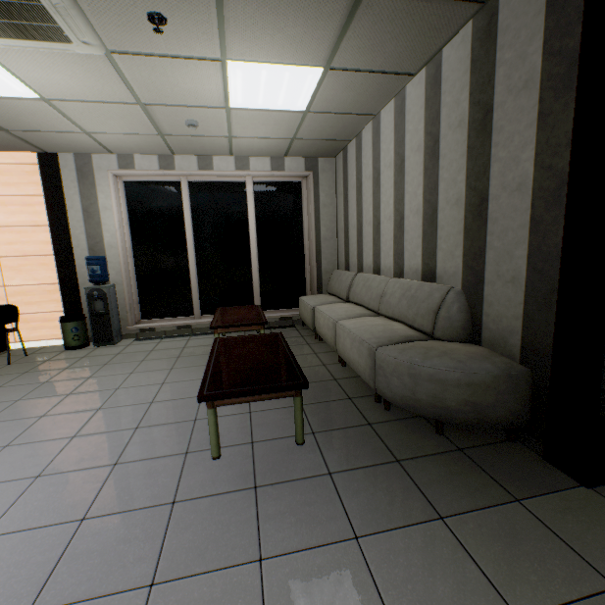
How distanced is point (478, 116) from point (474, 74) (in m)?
0.35

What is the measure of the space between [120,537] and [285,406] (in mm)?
1623

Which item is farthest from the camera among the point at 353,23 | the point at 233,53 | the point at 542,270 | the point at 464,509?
the point at 233,53

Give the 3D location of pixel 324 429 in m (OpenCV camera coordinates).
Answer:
(0.18, 1.08, 2.64)

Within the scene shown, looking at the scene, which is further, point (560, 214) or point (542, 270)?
point (542, 270)

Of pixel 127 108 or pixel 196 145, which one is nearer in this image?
pixel 127 108

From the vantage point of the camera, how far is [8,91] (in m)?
3.37

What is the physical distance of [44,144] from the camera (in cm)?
492

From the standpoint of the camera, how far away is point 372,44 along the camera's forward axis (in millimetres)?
2810

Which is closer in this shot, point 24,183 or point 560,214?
point 560,214

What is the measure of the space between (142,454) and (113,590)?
1069 millimetres

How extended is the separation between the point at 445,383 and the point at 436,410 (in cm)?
24

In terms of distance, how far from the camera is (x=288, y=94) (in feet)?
12.0

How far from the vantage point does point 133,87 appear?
3.38 metres

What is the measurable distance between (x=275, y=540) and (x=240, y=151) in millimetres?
5659

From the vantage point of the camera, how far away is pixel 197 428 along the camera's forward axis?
9.08ft

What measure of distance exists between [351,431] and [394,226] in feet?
8.66

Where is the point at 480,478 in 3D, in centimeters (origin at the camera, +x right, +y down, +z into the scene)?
(115, 114, 201)

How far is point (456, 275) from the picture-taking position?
2955 mm

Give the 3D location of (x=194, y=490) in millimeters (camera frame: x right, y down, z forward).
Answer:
(-695, 1218, 2029)

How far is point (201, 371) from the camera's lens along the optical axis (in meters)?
4.13

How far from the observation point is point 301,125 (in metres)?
4.57

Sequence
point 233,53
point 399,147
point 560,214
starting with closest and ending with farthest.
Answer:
1. point 560,214
2. point 233,53
3. point 399,147
